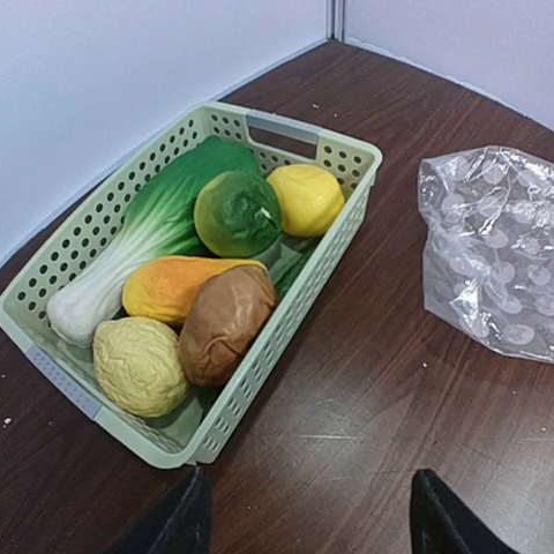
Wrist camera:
Relative to the gripper, the bag @ (544, 262) is on the right.
In the frame, the bag @ (544, 262) relative to the basket @ (51, 357) is on the right.
